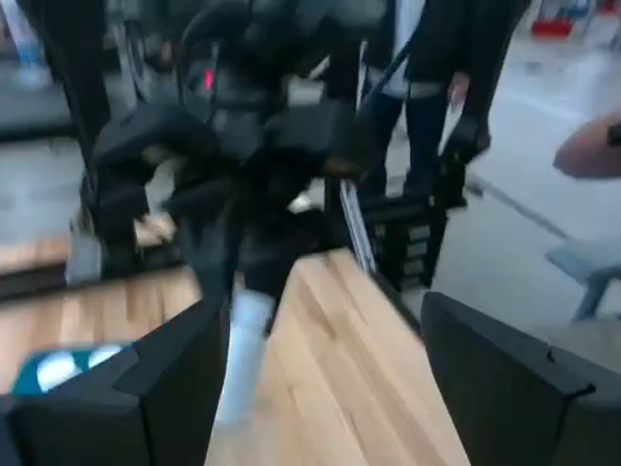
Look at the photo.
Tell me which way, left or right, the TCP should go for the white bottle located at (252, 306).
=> left
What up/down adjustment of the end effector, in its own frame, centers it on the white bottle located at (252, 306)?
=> 79 mm down
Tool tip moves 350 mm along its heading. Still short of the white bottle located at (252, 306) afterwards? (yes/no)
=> No
